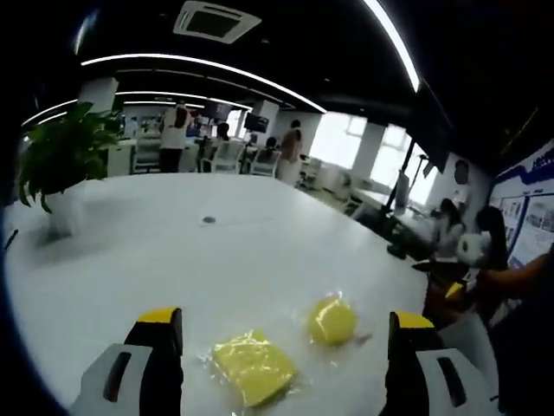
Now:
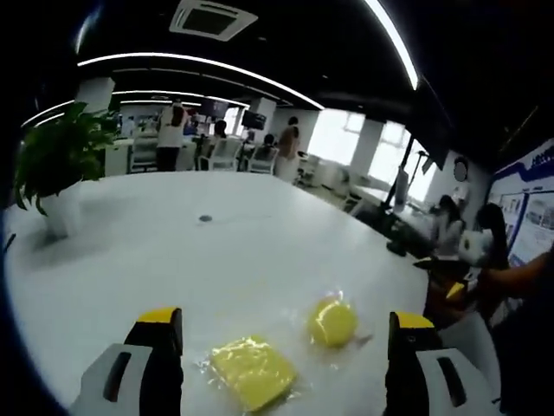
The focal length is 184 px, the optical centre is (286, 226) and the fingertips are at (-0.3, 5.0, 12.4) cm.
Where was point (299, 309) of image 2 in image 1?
[299, 308]
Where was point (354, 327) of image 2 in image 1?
[353, 326]
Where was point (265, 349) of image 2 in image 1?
[266, 346]
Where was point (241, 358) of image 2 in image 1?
[243, 353]
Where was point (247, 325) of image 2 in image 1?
[247, 323]
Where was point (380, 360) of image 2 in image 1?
[380, 359]
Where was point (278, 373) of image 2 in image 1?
[278, 369]
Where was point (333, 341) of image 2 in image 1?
[333, 340]
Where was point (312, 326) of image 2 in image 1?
[312, 325]
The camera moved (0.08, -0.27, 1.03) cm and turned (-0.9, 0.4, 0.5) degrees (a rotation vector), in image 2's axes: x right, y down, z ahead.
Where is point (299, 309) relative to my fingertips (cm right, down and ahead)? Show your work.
In image 1: (299, 308)
Lens distortion: small
Without the rotation = (299, 308) rotated by (0.9, -0.4, -0.5) degrees = (298, 304)
Disparity in y = 304 - 309 = -5 px, too small to triangulate
Depth ≈ 30.7 cm
Right of the camera ≈ 2.4 cm
Down from the camera ≈ 14.8 cm
From the fingertips = (right, down, depth) - fingertips = (2.4, 14.8, 30.7) - (-0.3, 5.0, 12.4) = (2.7, 9.8, 18.3) cm
Between the fingers? no
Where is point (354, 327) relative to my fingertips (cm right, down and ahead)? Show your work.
In image 1: (353, 326)
Lens distortion: too large to triangulate
Depth ≈ 24.5 cm
Right of the camera ≈ 10.8 cm
Down from the camera ≈ 15.9 cm
From the fingertips = (right, down, depth) - fingertips = (10.8, 15.9, 24.5) - (-0.3, 5.0, 12.4) = (11.1, 10.9, 12.1) cm
Between the fingers? no
